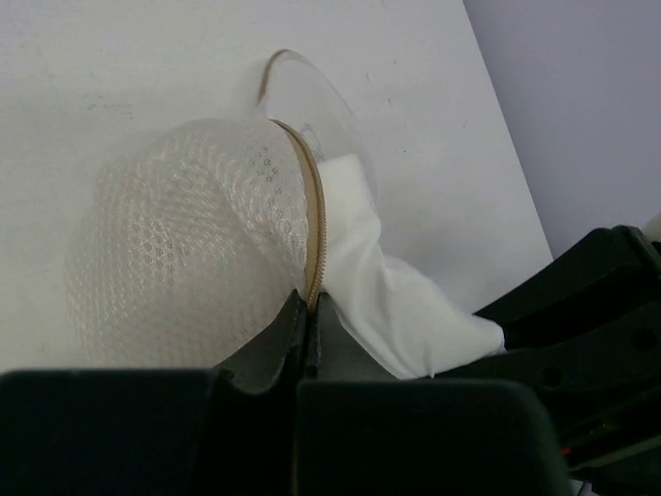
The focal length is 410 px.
Input: Give me the depth of the point at <563, 292>. Use a full sentence.
Output: The camera sees the point at <563, 292> at a depth of 0.157 metres.
Input: What distance is there between the smooth white cloth at pixel <398, 304> and the point at <642, 135>? Use a full sentence.
Output: The distance of the smooth white cloth at pixel <398, 304> from the point at <642, 135> is about 0.588 metres.
Input: Need depth of the smooth white cloth at pixel <398, 304> from the camera. Use a full sentence.
Output: The depth of the smooth white cloth at pixel <398, 304> is 0.154 metres.
Input: Which object lies further away from the lens, the point at <634, 195> or the point at <269, 372>? Use a full sentence.
Output: Of the point at <634, 195> and the point at <269, 372>, the one farther from the camera is the point at <634, 195>.
Input: I want to know how far the point at <379, 25> is from the camera. Use a full sentence.
Output: Looking through the camera, the point at <379, 25> is about 0.460 metres away.
